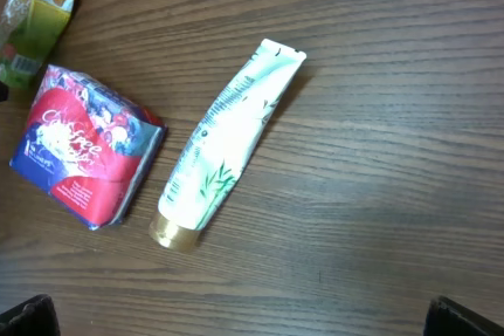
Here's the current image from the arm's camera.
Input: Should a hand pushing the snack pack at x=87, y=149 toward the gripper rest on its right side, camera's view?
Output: no
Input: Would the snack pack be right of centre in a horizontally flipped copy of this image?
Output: yes
